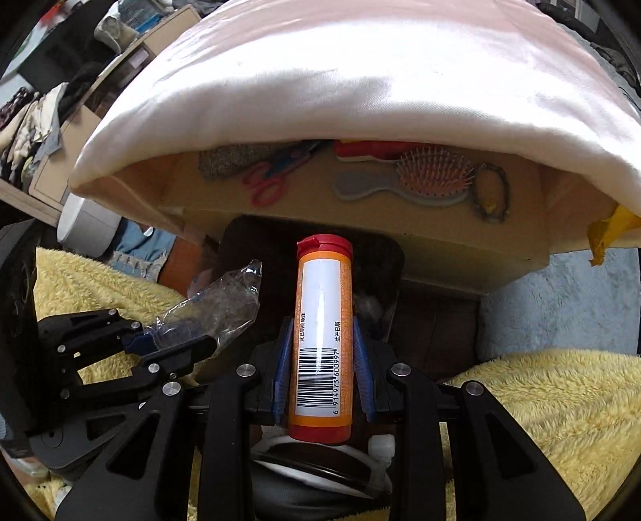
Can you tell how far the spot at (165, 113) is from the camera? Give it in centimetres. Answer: The spot at (165, 113) sits about 10.4 centimetres away.
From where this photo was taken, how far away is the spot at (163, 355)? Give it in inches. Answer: Around 4.5 inches.
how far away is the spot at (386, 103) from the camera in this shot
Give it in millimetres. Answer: It's 67 millimetres away.
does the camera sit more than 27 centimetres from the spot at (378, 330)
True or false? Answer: false
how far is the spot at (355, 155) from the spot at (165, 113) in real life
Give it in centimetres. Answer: It's about 17.2 centimetres.
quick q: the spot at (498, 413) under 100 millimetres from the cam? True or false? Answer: true
